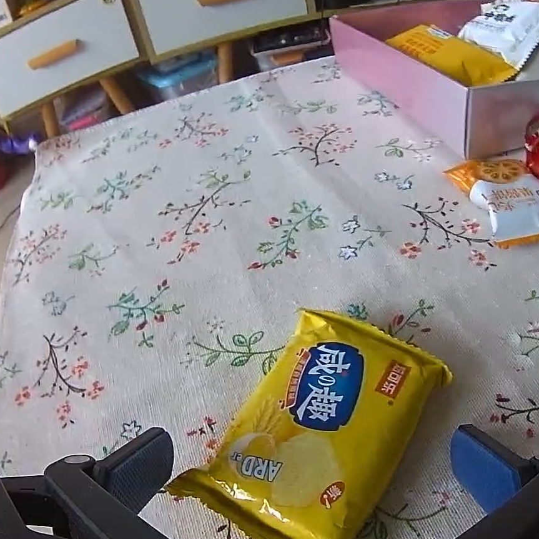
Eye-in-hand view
Query: Which of the two gets the smaller horizontal pixel coordinate, the orange-and-white packet at (525, 211) or the yellow snack packet at (310, 454)?
A) the yellow snack packet
B) the orange-and-white packet
Result: A
Query: In a depth image where larger numbers mean farther from the camera, which would have the larger value, the yellow snack packet at (310, 454) or the orange-and-white packet at (525, 211)?
A) the yellow snack packet
B) the orange-and-white packet
Result: B
Query: If the orange-and-white packet at (525, 211) is ranked as less distant from the camera than the yellow snack packet at (310, 454), is that ranking correct or wrong?
A) correct
B) wrong
Result: B
Query: If a tool must reach the orange-and-white packet at (525, 211) from the side facing the yellow snack packet at (310, 454), is that left or right, from the camera's view?
A) left
B) right
Result: A
